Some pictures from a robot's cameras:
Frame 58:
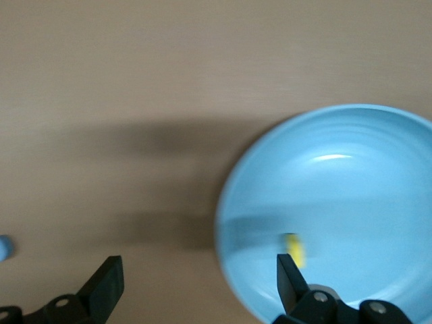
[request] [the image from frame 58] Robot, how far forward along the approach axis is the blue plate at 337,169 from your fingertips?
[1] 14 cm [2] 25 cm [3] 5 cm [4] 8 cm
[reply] [3]
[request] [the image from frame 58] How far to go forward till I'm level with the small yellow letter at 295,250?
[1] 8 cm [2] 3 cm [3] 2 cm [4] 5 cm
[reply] [4]
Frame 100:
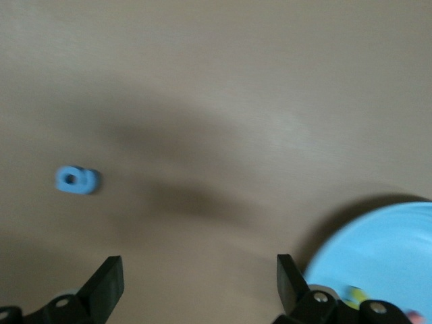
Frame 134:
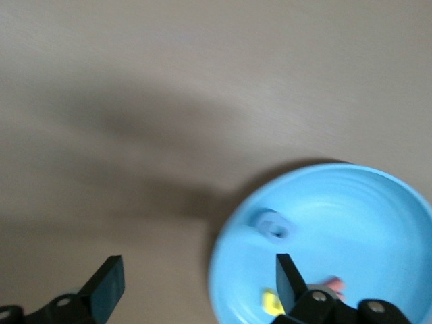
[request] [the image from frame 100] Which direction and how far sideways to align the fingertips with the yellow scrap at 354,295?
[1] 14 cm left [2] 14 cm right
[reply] [2]
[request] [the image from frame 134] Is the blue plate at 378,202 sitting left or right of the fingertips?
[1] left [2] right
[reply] [2]
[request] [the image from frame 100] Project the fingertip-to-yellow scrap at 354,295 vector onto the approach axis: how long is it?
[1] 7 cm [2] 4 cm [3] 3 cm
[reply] [1]
